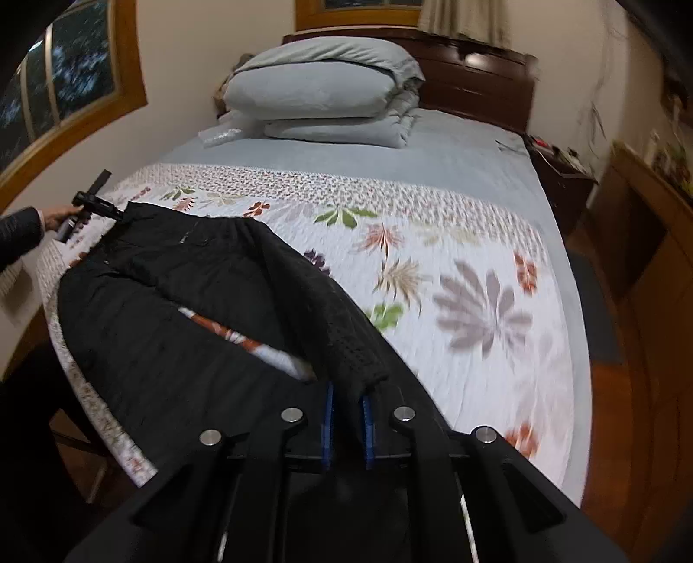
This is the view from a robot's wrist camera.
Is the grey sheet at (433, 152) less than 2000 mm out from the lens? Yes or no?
yes

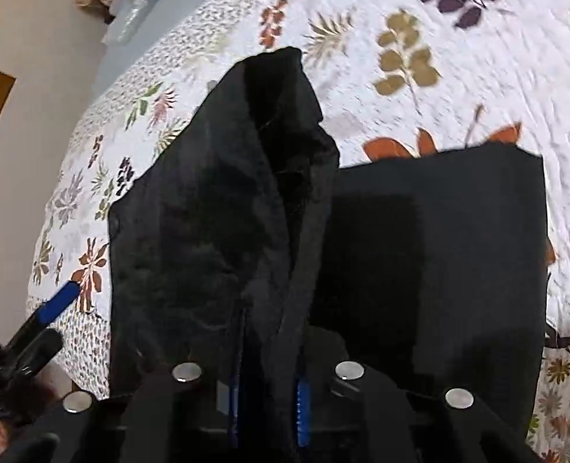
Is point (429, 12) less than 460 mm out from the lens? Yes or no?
yes

